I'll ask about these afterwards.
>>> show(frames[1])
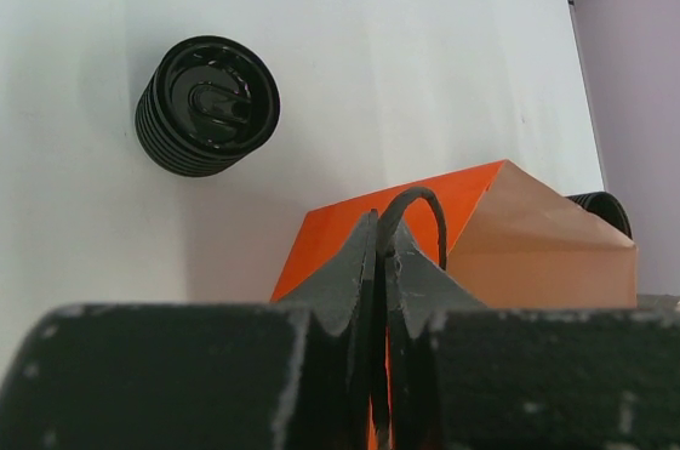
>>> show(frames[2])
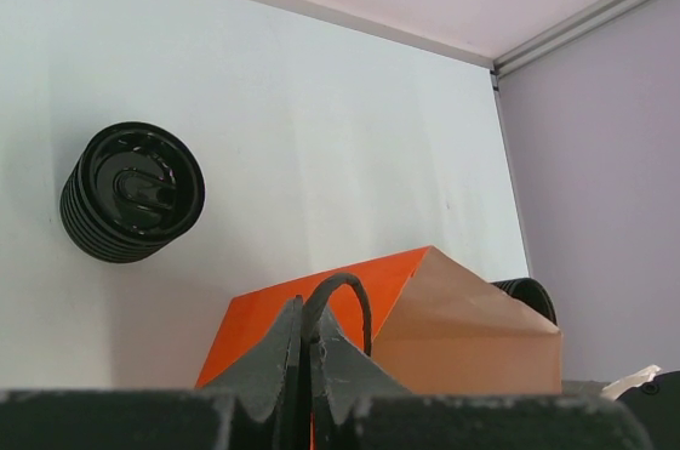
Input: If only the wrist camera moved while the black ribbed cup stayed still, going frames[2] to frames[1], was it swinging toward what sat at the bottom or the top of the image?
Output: the bottom
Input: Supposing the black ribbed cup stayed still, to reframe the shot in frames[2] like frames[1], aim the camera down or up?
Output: down
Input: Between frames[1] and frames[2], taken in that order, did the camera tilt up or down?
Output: up
